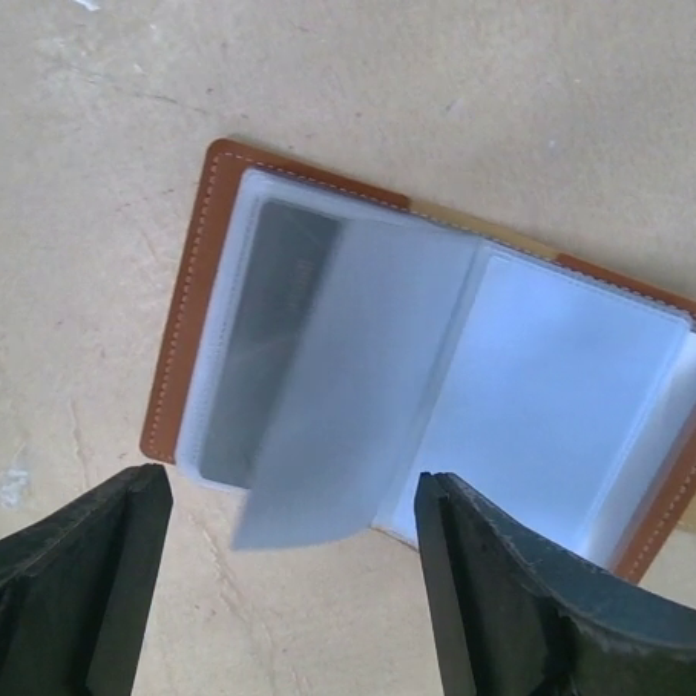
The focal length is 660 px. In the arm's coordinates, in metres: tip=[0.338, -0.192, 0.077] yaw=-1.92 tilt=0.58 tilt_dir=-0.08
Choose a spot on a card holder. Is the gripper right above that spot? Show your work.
Card holder: at (399, 345)
Going straight down, the gripper lands at: (313, 436)
Error right in the picture ~ 0.021 m
Error up in the picture ~ 0.024 m
Picture right, in the arm's axes = (cos(yaw), sin(yaw)) = (cos(-1.92), sin(-1.92)) = (-0.342, -0.940)
Picture up, in the arm's axes = (-sin(yaw), cos(yaw)) = (0.940, -0.342)
Move = error right * picture right + error up * picture up = 0.021 * (-0.342, -0.940) + 0.024 * (0.940, -0.342) = (0.015, -0.028) m
New position = tip + move = (0.338, -0.192) + (0.015, -0.028) = (0.353, -0.220) m
Length of the move = sqrt(0.015**2 + (-0.028)**2) = 0.032 m
Lined up (within 0.02 m)? 0.032 >= 0.02, so no
